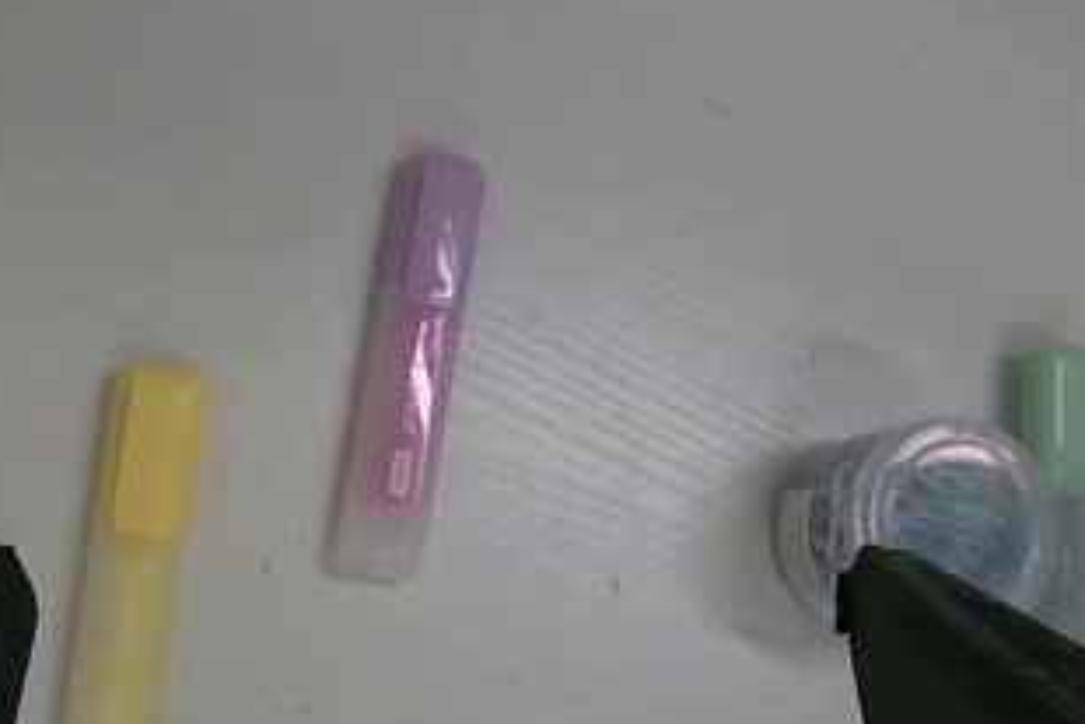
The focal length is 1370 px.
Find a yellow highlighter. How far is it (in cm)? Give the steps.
Pixel: (155, 421)
Endpoints: (83, 593), (177, 606)
Size in pixels = sqrt((177 - 83)^2 + (606 - 593)^2) = 95 px
Actual size: about 2.3 cm
Depth = focal length * actual size / size in pixels = 1370 * 2.3 / 95 = 33.2 cm
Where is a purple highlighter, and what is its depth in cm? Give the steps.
Pixel: (428, 239)
Endpoints: (371, 577), (444, 157)
Size in pixels = sqrt((444 - 371)^2 + (577 - 157)^2) = 426 px
Actual size: about 11.6 cm
Depth = focal length * actual size / size in pixels = 1370 * 11.6 / 426 = 37.3 cm
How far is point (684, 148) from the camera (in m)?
0.409
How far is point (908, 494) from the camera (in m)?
0.365
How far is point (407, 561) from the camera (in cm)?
36.8
